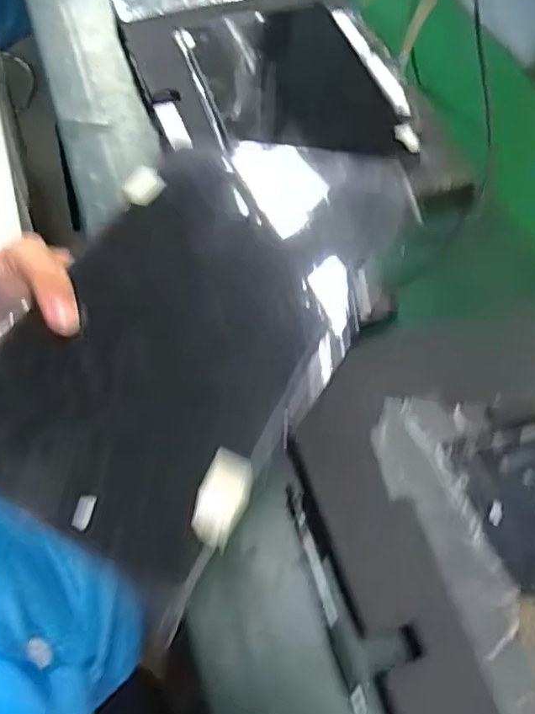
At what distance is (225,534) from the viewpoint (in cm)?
24.6

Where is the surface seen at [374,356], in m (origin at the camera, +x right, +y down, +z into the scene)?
(0.078, -0.002, 0.462)

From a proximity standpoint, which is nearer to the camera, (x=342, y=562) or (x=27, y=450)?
(x=27, y=450)

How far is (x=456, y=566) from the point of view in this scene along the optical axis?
402 mm

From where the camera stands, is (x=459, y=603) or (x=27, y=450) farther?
(x=459, y=603)

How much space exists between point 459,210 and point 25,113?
138.7 centimetres

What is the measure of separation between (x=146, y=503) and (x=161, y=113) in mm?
445

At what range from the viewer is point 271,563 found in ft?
1.374

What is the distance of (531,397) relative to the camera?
0.457m

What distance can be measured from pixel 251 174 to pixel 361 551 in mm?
435

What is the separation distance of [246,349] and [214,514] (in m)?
0.081

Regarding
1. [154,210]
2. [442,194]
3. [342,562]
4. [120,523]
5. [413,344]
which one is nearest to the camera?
[120,523]

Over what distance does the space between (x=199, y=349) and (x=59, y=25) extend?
1.944 ft

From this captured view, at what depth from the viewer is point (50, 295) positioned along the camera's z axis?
31.0 centimetres

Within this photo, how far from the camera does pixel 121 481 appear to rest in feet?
0.852

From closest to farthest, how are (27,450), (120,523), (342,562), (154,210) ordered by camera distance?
(120,523), (27,450), (154,210), (342,562)

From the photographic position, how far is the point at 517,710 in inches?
14.36

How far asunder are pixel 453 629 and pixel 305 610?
89 mm

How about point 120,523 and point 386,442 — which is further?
point 386,442

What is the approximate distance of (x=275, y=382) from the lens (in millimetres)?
276

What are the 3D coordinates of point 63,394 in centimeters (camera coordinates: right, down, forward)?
(-10.4, 1.9, 29.1)

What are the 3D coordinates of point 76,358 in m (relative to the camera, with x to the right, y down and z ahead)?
(-0.102, 0.000, 0.304)

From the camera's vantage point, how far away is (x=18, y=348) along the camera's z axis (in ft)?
1.035
